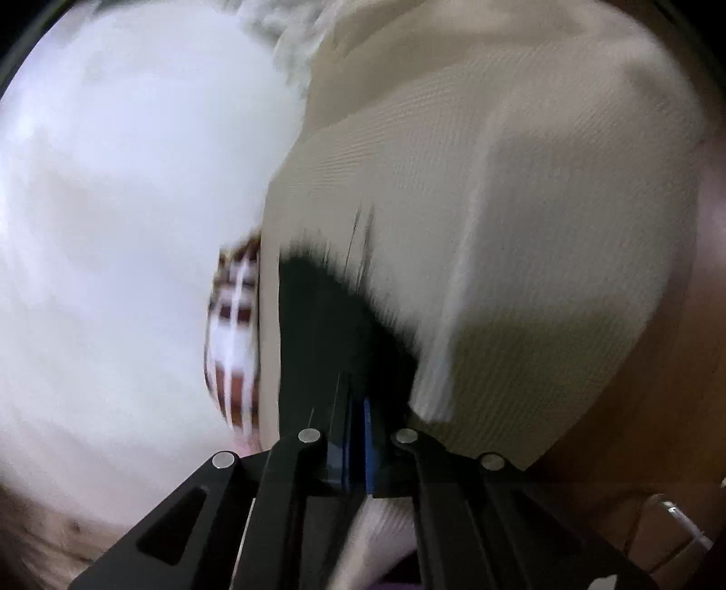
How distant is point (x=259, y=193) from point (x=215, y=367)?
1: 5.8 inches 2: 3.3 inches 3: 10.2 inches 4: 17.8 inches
4: 17.8 inches
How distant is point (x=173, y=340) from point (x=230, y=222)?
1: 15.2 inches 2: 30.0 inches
1: 15.2 inches
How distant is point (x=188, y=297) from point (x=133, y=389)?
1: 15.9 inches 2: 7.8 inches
1: 15.9 inches
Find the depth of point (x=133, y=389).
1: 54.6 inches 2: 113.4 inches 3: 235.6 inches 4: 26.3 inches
4: 26.3 inches
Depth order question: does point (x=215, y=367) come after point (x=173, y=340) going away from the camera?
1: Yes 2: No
2: No
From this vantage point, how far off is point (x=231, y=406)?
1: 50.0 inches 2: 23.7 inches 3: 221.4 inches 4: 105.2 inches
2: 23.7 inches
